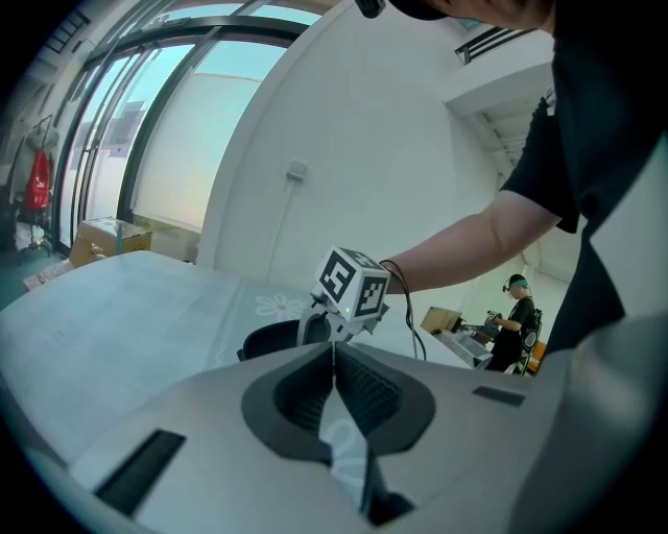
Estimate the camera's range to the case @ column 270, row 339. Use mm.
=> approx. 268 mm
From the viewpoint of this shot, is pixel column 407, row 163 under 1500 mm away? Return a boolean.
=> true
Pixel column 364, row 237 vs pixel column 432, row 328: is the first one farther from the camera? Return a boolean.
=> false
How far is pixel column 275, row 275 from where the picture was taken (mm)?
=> approx. 812 mm
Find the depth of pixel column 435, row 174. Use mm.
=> approx. 940 mm
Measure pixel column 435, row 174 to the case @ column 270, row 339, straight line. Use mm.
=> approx. 1357 mm
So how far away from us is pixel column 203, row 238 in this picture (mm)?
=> approx. 651 mm
